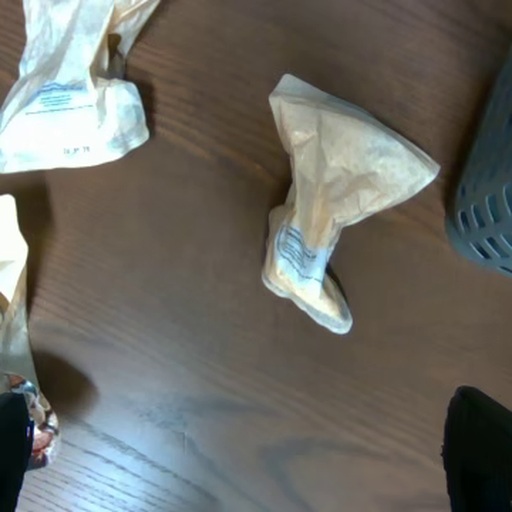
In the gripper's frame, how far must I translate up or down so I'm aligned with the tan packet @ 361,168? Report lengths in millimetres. Down 28 mm
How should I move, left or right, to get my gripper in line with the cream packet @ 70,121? Left
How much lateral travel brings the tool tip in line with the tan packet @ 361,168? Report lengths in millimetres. Right 124 mm
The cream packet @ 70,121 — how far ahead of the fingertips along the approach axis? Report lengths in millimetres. 301 mm
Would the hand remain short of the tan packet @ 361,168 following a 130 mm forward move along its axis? Yes
